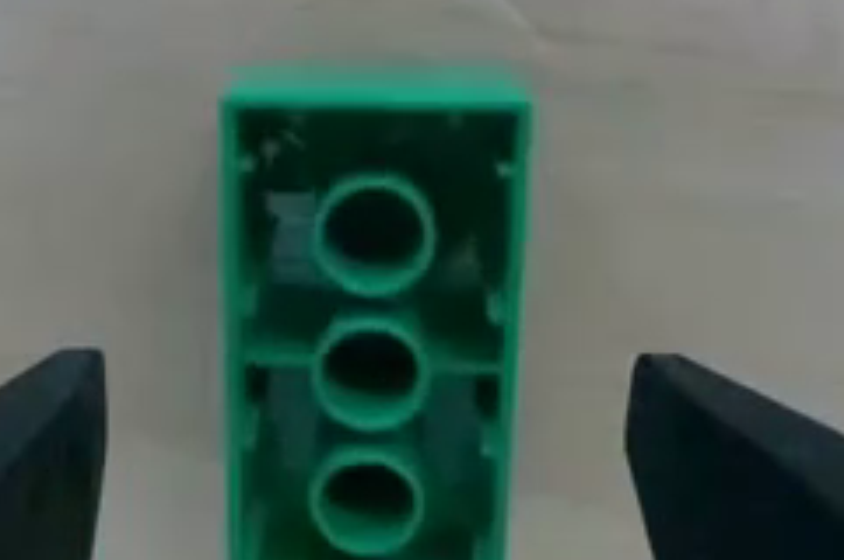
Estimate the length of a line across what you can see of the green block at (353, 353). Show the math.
Actual size ≈ 3.3 cm
Edge pixels: (225, 353), (516, 353)
Size in the image = 516 - 225 = 291 px
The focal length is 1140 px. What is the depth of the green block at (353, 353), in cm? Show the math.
Distance from the camera = focal length * actual size / size in the image = 1140 * 3.3 / 291 = 12.9 cm
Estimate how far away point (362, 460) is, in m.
0.132
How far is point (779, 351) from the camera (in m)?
0.150
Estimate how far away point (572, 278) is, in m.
0.150
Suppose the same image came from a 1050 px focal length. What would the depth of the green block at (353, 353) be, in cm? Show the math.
Distance from the camera = focal length * actual size / size in the image = 1050 * 3.3 / 291 = 11.9 cm
